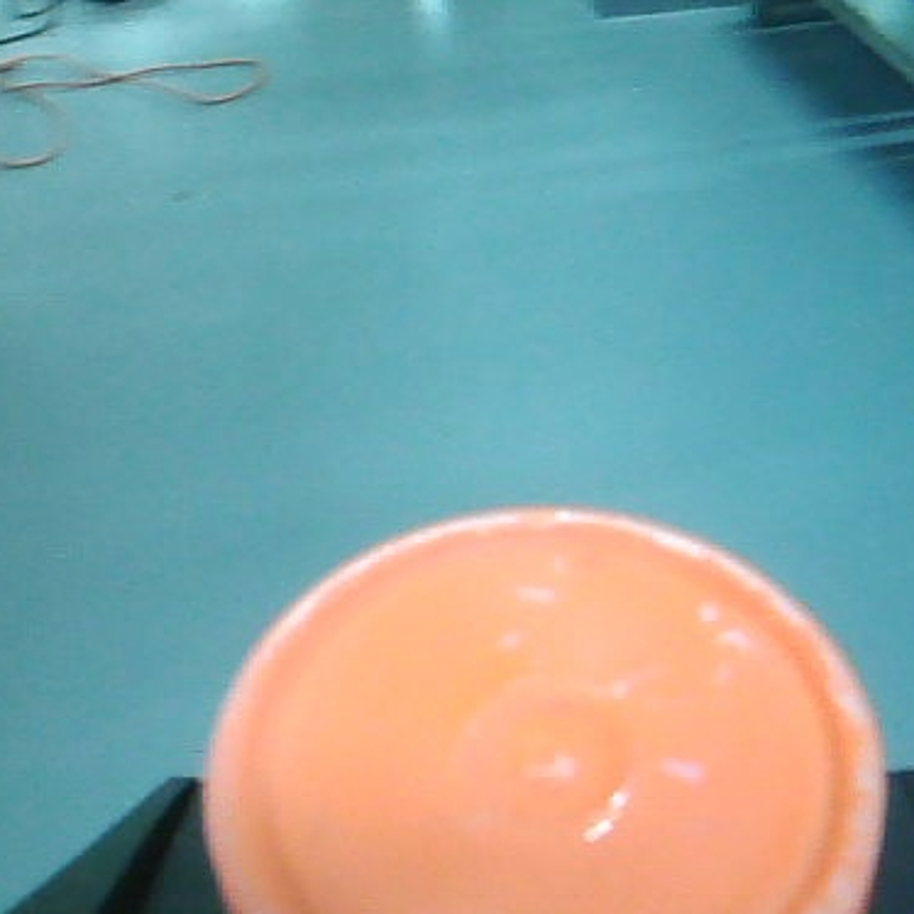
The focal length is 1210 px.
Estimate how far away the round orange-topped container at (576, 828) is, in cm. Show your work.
True span ~ 5.1 cm
Opposite edges: (206, 828), (883, 828)
Span in pixels = 883 - 206 = 677 px
Distance from the camera = focal length * true span / span in pixels = 1210 * 5.1 / 677 = 9.1 cm
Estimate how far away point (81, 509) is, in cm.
163.8
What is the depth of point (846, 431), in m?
1.750
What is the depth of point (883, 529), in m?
1.608
